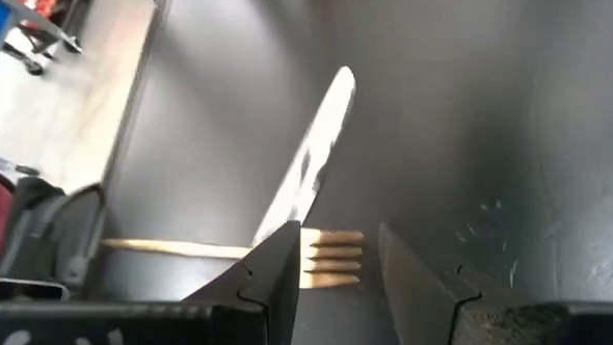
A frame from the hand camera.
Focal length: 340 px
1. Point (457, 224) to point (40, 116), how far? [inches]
Approximately 113.2 in
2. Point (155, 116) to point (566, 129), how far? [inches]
Approximately 9.5 in
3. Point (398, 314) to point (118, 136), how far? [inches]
Approximately 10.0 in
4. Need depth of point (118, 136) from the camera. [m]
Approximately 0.265 m
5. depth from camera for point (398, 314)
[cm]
Approximately 8.8 cm
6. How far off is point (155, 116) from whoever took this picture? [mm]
Approximately 247 mm
